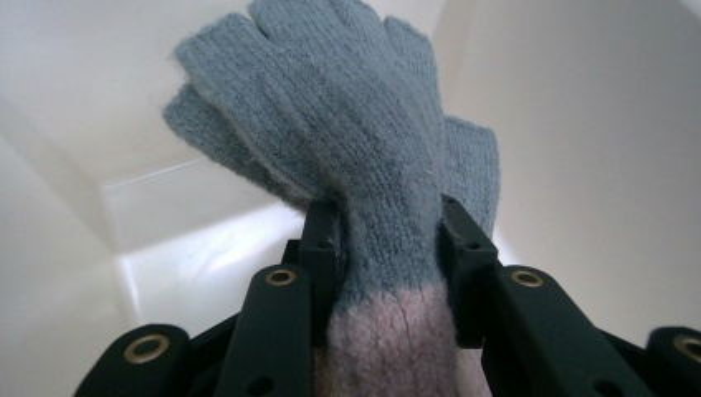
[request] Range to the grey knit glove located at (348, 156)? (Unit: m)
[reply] 0.091 metres
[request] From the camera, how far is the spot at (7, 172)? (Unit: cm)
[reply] 14.9 centimetres
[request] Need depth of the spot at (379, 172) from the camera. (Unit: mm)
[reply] 91 millimetres
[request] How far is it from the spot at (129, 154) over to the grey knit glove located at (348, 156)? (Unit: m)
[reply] 0.162 metres
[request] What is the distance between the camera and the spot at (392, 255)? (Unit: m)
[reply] 0.085 metres
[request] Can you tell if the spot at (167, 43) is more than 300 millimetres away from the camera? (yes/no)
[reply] No
